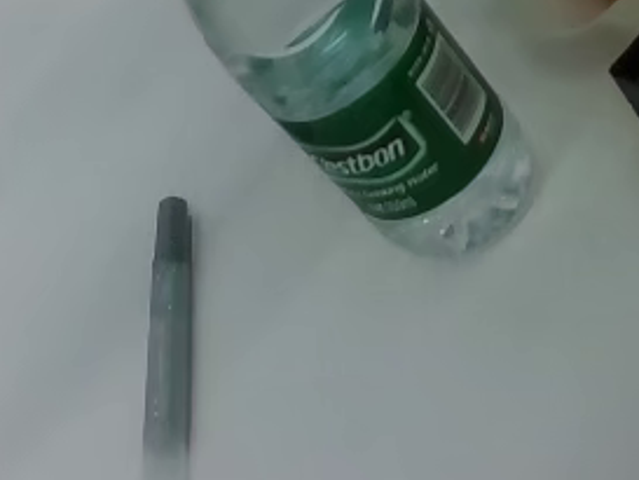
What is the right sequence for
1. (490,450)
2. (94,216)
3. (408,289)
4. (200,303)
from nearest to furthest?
(490,450)
(408,289)
(200,303)
(94,216)

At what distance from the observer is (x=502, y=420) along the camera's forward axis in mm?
420

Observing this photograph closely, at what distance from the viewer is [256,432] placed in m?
0.475

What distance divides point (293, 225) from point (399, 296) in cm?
6.7

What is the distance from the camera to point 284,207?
533 millimetres

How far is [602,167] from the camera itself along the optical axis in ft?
1.488

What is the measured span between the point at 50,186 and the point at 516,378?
282 millimetres

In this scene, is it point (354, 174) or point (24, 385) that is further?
point (24, 385)

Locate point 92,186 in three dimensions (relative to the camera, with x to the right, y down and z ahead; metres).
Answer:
(-0.097, -0.023, 0.615)

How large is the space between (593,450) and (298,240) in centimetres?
16.0

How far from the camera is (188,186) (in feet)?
1.890

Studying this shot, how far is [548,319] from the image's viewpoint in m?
0.431

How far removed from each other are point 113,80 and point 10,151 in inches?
2.36

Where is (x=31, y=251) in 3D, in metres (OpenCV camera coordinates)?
(-0.122, 0.005, 0.612)

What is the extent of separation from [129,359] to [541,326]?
6.80 inches

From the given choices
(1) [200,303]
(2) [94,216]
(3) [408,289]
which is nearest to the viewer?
(3) [408,289]

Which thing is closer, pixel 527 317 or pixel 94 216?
pixel 527 317

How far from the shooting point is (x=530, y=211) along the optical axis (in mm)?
461

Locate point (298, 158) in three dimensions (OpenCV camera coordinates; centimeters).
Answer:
(-0.8, -3.2, 54.6)

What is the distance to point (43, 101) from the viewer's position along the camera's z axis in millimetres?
680

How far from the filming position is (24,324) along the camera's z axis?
58.4 centimetres

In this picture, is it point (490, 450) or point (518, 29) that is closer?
point (490, 450)

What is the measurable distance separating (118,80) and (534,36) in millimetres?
224
